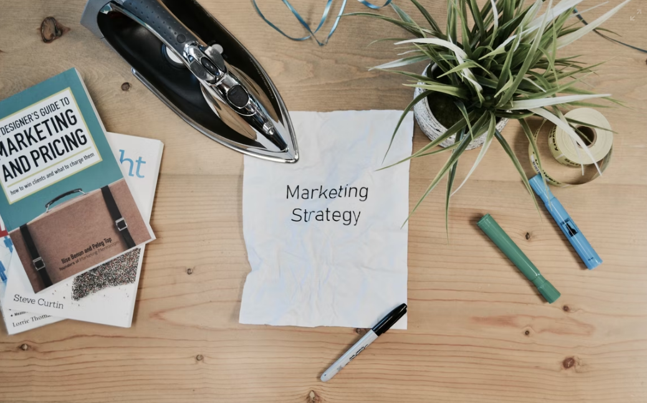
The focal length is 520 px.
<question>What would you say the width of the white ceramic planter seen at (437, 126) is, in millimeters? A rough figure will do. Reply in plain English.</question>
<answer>The width across the white ceramic planter seen at (437, 126) works out to 89 mm.</answer>
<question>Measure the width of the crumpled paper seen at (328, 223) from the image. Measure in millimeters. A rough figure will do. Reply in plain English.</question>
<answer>The width across the crumpled paper seen at (328, 223) works out to 210 mm.</answer>
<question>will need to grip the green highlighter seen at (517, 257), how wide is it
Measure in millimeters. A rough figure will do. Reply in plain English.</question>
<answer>Measured across, the green highlighter seen at (517, 257) comes to 17 mm.</answer>
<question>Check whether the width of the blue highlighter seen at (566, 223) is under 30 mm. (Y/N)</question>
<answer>Y</answer>
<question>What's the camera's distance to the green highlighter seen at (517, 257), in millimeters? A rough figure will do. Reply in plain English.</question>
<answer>From the lens, the green highlighter seen at (517, 257) is about 628 mm away.</answer>
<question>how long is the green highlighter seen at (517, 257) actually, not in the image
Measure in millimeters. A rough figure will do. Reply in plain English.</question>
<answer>The real-world length of the green highlighter seen at (517, 257) comes to approximately 134 mm.</answer>
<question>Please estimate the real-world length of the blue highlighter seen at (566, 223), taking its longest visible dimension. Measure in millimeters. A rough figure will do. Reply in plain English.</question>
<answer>The estimate for the length of the blue highlighter seen at (566, 223) is 133 mm.</answer>
